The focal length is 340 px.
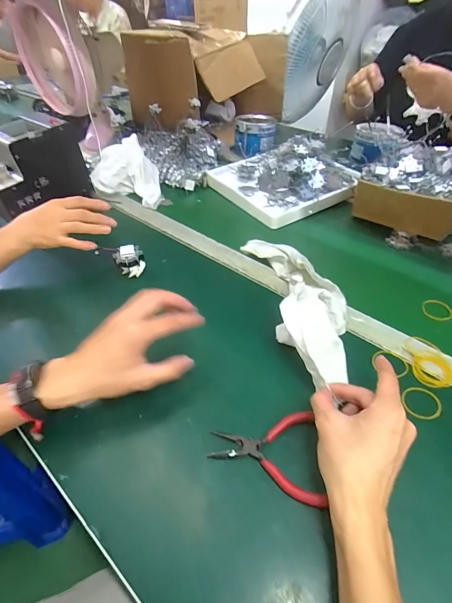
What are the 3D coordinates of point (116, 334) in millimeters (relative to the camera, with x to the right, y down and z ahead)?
(-110, 33, 336)

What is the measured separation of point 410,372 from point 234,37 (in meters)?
1.037

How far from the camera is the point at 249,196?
700 mm

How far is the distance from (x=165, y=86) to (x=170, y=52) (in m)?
0.155

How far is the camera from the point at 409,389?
37.9 centimetres

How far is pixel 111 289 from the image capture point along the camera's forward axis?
0.577m

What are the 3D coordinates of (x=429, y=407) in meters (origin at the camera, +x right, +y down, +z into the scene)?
(0.221, 0.115, 0.364)

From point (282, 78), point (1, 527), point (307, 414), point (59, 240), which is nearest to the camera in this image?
point (307, 414)

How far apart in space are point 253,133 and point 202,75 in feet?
0.773

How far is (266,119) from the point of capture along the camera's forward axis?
0.882 meters

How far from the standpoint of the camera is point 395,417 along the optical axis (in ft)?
0.933

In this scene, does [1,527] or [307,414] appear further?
[1,527]

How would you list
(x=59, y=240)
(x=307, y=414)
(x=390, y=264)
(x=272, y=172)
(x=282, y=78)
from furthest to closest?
(x=282, y=78), (x=272, y=172), (x=390, y=264), (x=59, y=240), (x=307, y=414)

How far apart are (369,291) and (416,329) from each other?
0.096 meters

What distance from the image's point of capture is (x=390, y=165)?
0.682 metres

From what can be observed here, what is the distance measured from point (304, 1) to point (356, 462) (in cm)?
125.6

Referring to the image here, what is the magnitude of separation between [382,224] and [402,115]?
51.1 cm

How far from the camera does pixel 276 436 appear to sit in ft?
1.141

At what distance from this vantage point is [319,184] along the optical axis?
0.687m

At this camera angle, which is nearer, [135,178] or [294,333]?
[294,333]

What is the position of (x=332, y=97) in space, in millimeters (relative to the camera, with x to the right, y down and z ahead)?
(553, -1059, 1745)

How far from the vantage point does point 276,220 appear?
2.071 ft
